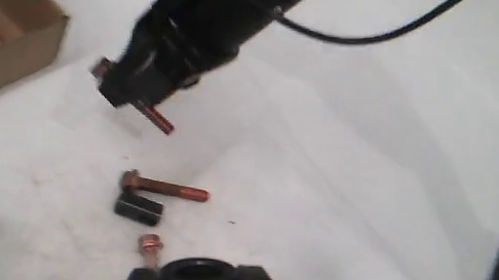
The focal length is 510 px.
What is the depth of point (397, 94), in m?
0.601
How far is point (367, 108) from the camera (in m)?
0.563
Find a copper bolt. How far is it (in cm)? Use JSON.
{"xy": [132, 181], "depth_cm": 37.9}
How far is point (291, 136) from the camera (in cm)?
49.6
